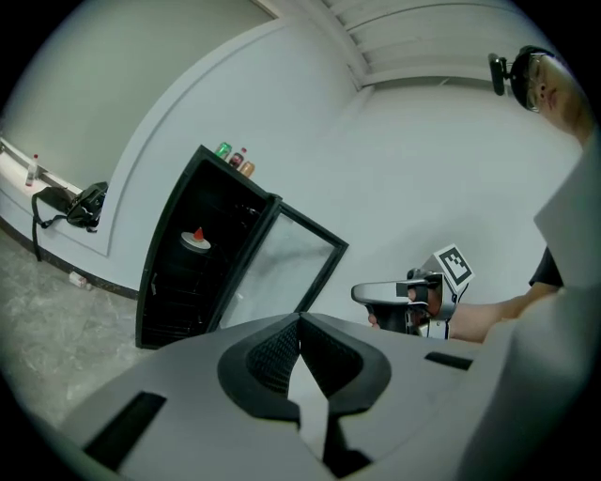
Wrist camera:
[request] Which one is deeper in the image, the spot at (381, 230) or the spot at (243, 162)? Answer in JSON.
[reply] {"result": "spot at (243, 162)"}
[request] How far is the spot at (243, 162) to the spot at (244, 172), in cm? Answer in JSON.
[reply] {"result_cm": 9.9}
[request] the depth at the spot at (294, 219), in cm? Answer in JSON.
[reply] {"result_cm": 63.4}
[request] Give me the depth of the spot at (254, 129). Use cm. Answer in JSON.
[reply] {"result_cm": 71.4}
[request] Calculate the distance from the spot at (312, 119) to the spot at (315, 263). Use cm. Answer in JSON.
[reply] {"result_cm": 107.1}
[request] Looking at this photo, what's the depth of the spot at (244, 172), in cm? Answer in JSON.
[reply] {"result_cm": 70.4}
[request] Please report the distance between the lens and the spot at (315, 263). Use cm. Answer in JSON.
[reply] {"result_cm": 73.9}
